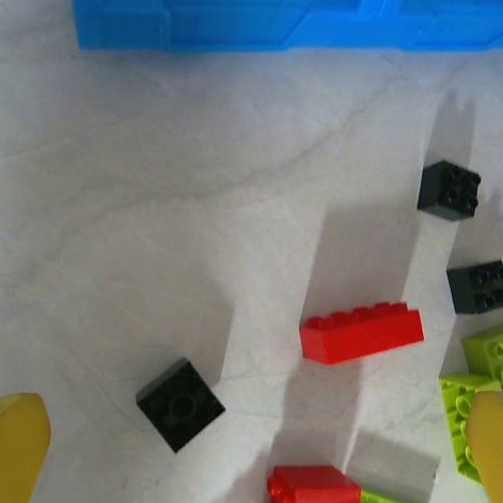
Q: If x increases rightward in the image, is the image x of the small black plastic brick at pixel (179, 405) minus the image x of the small black cube at pixel (448, 192) positive or negative?
A: negative
Q: If you read the image row by row starting at the bottom edge, which of the small black cube at pixel (448, 192) or the small black plastic brick at pixel (179, 405) comes up first?
A: the small black plastic brick
Q: If a cursor that belongs on the small black cube at pixel (448, 192) sat on the small black plastic brick at pixel (179, 405) instead, which way would it be off, right or left?
A: left
Q: Which is nearer to bumping into the top border of the picture: the small black plastic brick at pixel (179, 405) or the small black cube at pixel (448, 192)?
A: the small black cube
